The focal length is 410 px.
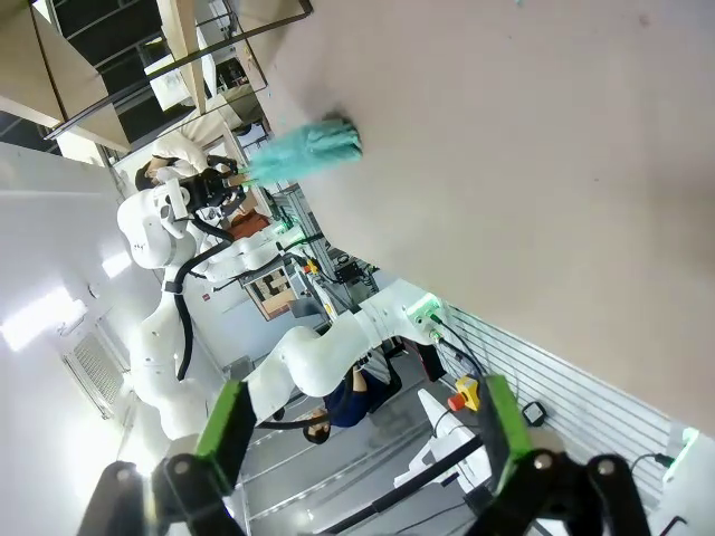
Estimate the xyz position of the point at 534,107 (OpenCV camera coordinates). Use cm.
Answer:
(10.9, -10.7, 22.8)

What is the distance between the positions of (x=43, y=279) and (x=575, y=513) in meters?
3.260

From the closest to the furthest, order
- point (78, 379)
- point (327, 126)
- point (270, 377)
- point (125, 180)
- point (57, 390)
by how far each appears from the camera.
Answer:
point (327, 126)
point (270, 377)
point (57, 390)
point (78, 379)
point (125, 180)

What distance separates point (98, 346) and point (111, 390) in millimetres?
379

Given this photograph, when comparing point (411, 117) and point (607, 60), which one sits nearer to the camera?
point (607, 60)

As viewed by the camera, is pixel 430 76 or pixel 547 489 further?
pixel 430 76

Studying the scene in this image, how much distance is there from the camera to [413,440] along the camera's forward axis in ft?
12.788

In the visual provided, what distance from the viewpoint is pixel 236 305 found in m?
4.769

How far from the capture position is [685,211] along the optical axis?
0.531ft

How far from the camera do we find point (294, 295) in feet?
10.694

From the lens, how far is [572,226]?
253 millimetres

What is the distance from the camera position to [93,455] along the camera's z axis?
6.532 ft

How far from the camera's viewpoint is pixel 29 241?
89.72 inches

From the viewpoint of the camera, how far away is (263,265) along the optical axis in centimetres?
242.5

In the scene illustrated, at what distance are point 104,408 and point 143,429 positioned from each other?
1.570ft

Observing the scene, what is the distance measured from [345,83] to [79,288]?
334.9 cm

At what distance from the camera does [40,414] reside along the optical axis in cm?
168.3

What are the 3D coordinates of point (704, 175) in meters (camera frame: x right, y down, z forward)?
(0.164, -0.048, 0.141)

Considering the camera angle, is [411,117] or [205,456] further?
[411,117]

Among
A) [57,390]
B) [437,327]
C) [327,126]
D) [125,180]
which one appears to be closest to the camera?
[327,126]

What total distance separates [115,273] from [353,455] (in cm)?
314.0

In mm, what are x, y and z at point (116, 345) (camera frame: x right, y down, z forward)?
(-2144, 609, 3051)

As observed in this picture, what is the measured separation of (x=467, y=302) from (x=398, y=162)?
18.3cm
